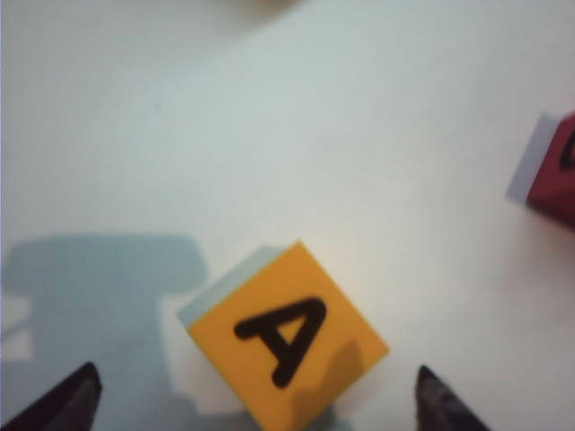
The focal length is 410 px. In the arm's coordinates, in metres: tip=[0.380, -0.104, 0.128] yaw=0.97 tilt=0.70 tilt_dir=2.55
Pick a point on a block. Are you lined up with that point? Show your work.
Block: at (286, 348)
Going straight down, the gripper lands at: (267, 355)
Error right in the picture ~ 0.007 m
Error up in the picture ~ 0.002 m
Picture right, in the arm's axes = (cos(yaw), sin(yaw)) = (cos(0.97), sin(0.97)) = (0.565, 0.825)
Picture up, in the arm's axes = (-sin(yaw), cos(yaw)) = (-0.825, 0.565)
Move = error right * picture right + error up * picture up = 0.007 * (0.565, 0.825) + 0.002 * (-0.825, 0.565) = (0.002, 0.007) m
Goal = tip + move = (0.380, -0.104) + (0.002, 0.007) = (0.382, -0.097) m
Distance to move = sqrt(0.002**2 + 0.007**2) = 0.007 m
Lined up (within 0.02 m)? 0.007 < 0.02, so yes
